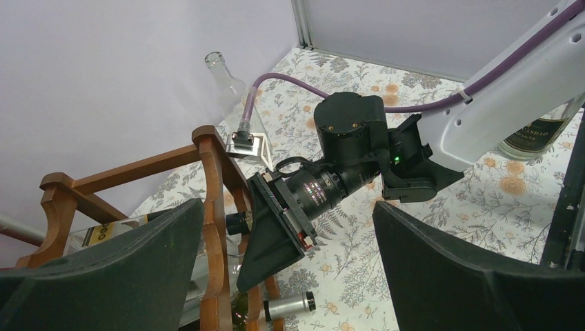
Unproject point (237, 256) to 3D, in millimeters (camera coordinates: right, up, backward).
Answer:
(-72, -112, -379)

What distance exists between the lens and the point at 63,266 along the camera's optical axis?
0.223ft

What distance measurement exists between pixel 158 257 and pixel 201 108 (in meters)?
0.671

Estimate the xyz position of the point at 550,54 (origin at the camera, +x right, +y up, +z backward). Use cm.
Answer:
(18.7, 8.3, -21.3)

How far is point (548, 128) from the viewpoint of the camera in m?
0.457

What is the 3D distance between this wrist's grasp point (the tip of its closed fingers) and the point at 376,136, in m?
0.179

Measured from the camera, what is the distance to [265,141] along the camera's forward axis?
345mm

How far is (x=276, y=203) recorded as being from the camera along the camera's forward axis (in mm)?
309

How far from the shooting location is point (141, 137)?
0.621 metres

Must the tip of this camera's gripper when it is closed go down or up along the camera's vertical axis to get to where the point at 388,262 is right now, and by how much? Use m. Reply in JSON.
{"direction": "down", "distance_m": 0.022}

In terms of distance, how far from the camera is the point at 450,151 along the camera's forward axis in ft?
0.936

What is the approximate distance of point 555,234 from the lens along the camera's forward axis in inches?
17.99

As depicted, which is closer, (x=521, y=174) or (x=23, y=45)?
(x=23, y=45)

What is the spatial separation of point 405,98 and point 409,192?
0.431m

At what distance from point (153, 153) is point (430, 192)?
57.4cm

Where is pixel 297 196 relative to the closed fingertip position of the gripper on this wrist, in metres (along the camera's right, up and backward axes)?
(0.006, -0.011, -0.173)

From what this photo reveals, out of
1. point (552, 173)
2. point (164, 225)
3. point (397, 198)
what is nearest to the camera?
point (164, 225)

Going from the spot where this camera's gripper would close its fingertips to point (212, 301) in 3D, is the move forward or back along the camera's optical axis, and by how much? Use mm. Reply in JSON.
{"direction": "forward", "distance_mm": 96}

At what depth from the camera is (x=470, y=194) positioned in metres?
0.518

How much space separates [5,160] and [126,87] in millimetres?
217

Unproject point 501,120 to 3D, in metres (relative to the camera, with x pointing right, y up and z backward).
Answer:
(0.181, 0.042, -0.256)

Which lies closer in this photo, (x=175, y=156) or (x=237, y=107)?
(x=175, y=156)

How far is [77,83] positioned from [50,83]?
0.037 meters

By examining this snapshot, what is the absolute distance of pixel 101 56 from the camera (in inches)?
19.91

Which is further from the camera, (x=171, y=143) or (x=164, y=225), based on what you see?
(x=171, y=143)

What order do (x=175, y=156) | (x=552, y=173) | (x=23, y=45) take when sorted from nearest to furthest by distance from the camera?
1. (x=175, y=156)
2. (x=23, y=45)
3. (x=552, y=173)

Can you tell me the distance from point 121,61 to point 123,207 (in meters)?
0.304
